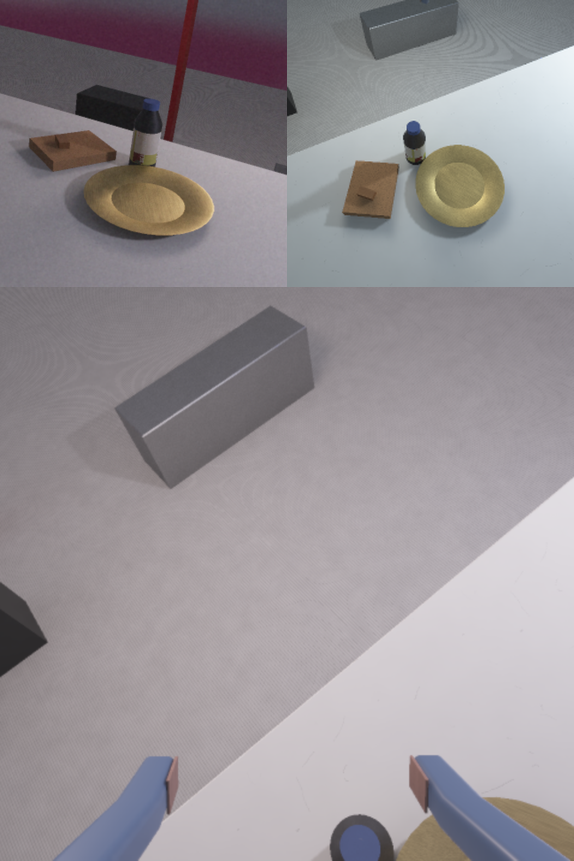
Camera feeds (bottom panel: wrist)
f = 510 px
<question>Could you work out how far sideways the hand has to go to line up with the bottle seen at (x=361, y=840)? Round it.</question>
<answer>right by 0.07 m</answer>
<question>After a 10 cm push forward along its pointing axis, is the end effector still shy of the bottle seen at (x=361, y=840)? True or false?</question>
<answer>true</answer>
